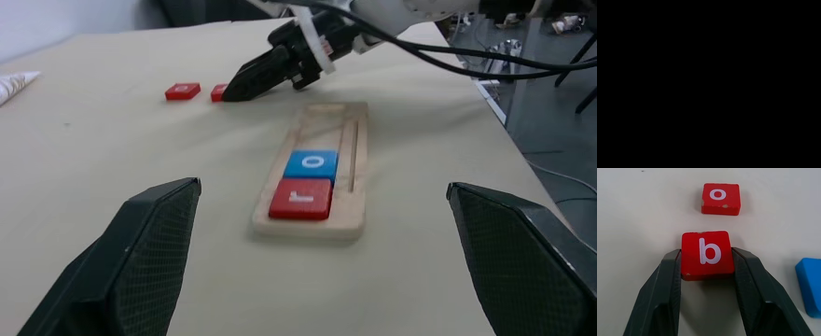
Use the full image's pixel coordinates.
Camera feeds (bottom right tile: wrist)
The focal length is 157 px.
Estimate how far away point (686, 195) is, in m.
0.154
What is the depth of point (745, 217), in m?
0.135
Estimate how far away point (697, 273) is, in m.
0.090
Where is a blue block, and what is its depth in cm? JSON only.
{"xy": [812, 280], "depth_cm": 8.9}
